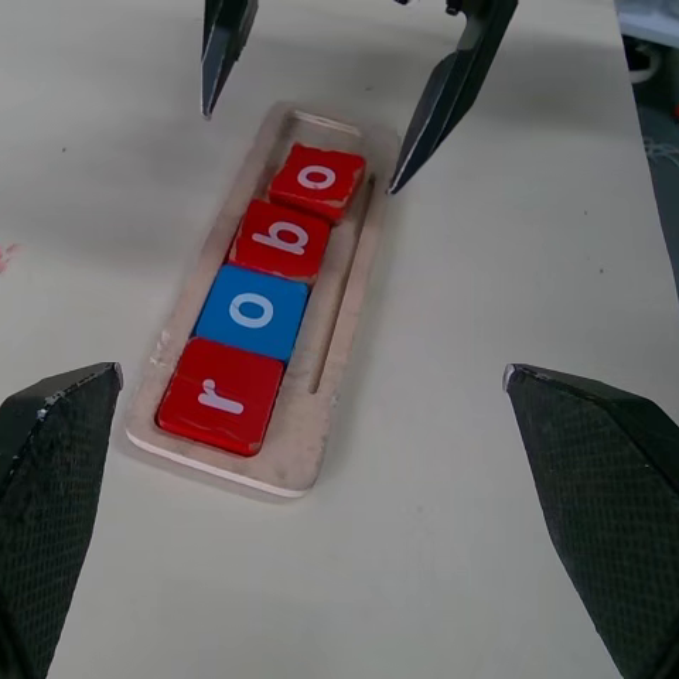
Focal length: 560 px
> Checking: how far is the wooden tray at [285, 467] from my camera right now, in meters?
0.166 meters
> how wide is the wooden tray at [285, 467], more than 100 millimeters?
nope
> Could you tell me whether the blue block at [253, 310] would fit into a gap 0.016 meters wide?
nope
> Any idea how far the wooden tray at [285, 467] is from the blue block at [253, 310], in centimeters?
5.3 centimeters
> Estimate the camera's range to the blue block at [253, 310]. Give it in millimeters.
187 millimeters
